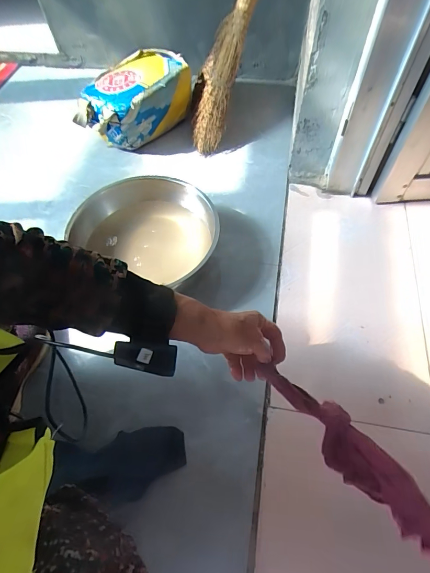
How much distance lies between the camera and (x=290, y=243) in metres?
0.842

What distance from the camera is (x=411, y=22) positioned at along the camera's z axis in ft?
1.956

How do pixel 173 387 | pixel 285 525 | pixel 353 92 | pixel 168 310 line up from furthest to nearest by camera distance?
pixel 353 92 > pixel 173 387 > pixel 285 525 > pixel 168 310

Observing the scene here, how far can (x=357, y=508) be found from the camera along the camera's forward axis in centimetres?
53.0

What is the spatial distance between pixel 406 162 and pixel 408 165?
0.034 ft

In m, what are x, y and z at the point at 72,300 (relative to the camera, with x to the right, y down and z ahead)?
(-0.145, 0.014, 0.344)

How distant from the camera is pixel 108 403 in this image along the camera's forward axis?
641 mm

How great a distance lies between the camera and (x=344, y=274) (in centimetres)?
79.1

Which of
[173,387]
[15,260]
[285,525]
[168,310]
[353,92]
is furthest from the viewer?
[353,92]

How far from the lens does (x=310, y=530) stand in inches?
21.10

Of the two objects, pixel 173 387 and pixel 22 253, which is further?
pixel 173 387

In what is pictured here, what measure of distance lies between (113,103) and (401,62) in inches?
26.78

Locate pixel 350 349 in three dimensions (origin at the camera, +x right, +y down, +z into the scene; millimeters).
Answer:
(278, 129, 690)

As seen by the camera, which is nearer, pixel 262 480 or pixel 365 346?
pixel 262 480

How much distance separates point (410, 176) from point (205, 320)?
72.0 cm

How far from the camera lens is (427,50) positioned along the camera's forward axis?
0.619 meters

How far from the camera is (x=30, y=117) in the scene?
1.149 m

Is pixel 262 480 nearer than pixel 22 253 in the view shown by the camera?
No

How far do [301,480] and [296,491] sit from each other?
18mm

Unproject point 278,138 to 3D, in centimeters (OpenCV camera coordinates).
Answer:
(19.3, -45.0, 102.0)

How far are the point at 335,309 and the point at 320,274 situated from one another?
0.092 meters

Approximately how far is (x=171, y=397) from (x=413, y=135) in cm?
76.5

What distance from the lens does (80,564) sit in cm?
22.4
